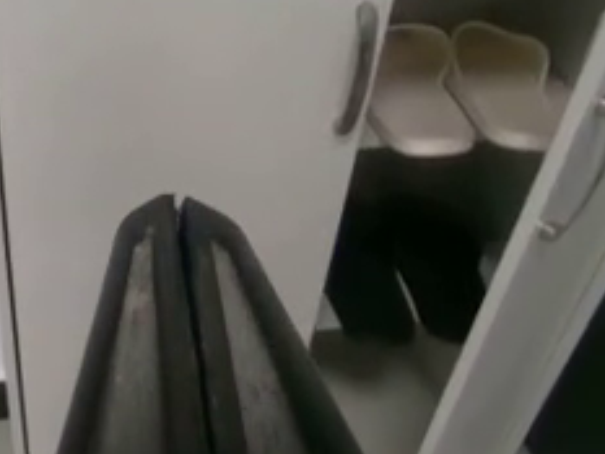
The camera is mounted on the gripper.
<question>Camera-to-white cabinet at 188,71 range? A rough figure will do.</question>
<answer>Close to 481 millimetres.</answer>
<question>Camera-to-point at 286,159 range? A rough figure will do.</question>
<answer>Close to 549 millimetres.</answer>
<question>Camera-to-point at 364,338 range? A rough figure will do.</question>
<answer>Close to 767 millimetres.</answer>
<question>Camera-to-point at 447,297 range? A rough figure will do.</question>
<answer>Close to 823 millimetres.</answer>
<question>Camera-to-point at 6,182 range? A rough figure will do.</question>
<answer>Close to 482 millimetres.</answer>
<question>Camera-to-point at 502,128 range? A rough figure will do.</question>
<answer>Close to 660 millimetres.</answer>
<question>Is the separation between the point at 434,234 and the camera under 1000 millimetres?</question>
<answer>yes</answer>
